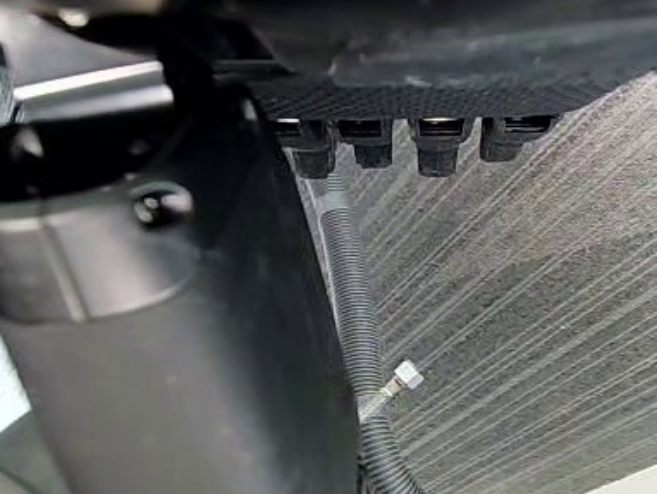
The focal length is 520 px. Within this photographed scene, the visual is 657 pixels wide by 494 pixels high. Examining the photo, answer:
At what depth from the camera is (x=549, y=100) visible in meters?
0.077

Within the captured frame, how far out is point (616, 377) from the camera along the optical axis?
0.708m

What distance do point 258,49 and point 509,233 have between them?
2.143ft

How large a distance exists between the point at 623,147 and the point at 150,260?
0.637m

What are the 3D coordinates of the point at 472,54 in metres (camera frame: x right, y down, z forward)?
(0.015, -0.021, 0.055)

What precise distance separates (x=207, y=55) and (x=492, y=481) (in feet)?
3.254

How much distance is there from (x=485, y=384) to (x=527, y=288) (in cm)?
19.4

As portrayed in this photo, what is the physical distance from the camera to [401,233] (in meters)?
0.728

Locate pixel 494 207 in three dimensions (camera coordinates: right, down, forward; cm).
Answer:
(21.4, -5.1, 65.8)

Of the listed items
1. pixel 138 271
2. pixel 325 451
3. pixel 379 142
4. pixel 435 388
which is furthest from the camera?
pixel 435 388

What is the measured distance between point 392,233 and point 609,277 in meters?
0.296

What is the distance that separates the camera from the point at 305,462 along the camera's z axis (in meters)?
0.064

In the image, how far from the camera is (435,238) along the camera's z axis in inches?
28.08

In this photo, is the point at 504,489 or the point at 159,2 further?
the point at 504,489

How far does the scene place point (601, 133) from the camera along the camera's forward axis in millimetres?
569

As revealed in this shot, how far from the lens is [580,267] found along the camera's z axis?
2.140 feet

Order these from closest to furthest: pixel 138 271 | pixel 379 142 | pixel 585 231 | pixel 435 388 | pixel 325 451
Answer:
pixel 138 271
pixel 325 451
pixel 379 142
pixel 585 231
pixel 435 388

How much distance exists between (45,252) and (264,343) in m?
0.022

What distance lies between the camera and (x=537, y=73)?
60 millimetres

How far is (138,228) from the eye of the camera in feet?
0.152

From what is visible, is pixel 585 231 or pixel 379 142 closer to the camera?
pixel 379 142

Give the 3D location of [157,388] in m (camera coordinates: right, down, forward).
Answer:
(-0.016, 0.014, 0.052)

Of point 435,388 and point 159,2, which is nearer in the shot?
point 159,2
